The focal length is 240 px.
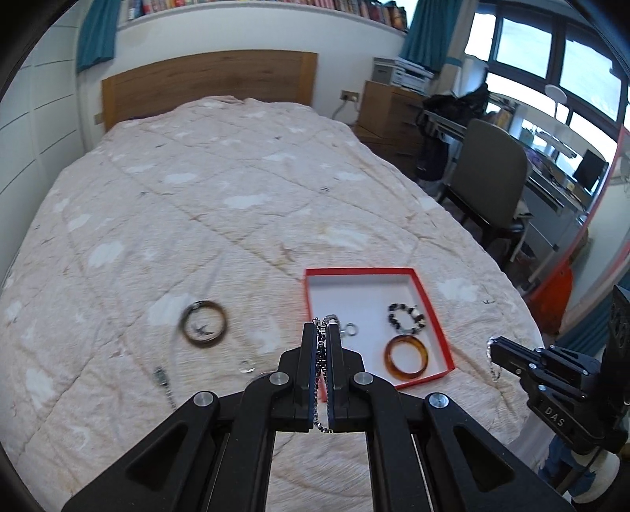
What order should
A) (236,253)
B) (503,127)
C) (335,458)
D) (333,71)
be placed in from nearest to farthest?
(335,458) → (236,253) → (503,127) → (333,71)

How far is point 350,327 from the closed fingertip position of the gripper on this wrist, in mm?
249

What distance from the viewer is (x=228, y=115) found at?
1.015 m

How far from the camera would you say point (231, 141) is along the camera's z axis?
2.801ft

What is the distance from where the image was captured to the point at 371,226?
550mm

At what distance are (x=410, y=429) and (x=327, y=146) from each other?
1.023 metres

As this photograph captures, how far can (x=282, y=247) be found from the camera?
1.480ft

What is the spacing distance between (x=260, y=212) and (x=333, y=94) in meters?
1.598

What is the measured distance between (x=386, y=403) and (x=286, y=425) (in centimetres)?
3.3

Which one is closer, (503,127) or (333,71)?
(503,127)

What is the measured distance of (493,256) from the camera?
1240 mm

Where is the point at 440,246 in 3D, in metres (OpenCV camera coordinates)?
(0.291, -0.054, 0.538)

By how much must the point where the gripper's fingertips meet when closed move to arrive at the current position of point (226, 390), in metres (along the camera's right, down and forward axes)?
(-0.122, 0.123, 0.140)

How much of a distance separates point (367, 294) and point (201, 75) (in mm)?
1691

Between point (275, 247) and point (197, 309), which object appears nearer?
point (197, 309)

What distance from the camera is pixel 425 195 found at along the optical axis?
0.699m

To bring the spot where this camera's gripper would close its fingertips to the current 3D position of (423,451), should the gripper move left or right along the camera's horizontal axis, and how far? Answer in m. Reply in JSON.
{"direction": "right", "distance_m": 0.032}

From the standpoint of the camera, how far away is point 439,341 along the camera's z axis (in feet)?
1.135

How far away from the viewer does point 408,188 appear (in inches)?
28.19

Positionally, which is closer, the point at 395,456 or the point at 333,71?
the point at 395,456

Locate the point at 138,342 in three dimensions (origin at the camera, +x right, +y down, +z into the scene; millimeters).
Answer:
(-274, 112, 278)

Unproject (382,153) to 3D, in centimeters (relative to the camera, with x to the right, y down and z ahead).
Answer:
(47.1, -87.5, 164.8)

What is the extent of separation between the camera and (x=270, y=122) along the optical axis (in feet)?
3.336

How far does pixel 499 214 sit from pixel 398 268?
0.872 meters

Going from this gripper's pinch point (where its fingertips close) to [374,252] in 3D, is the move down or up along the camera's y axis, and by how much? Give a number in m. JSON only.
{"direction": "up", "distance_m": 0.069}

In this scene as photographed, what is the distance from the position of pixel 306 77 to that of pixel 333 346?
1856 mm

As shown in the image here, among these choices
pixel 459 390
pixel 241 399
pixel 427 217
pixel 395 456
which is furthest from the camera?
pixel 427 217
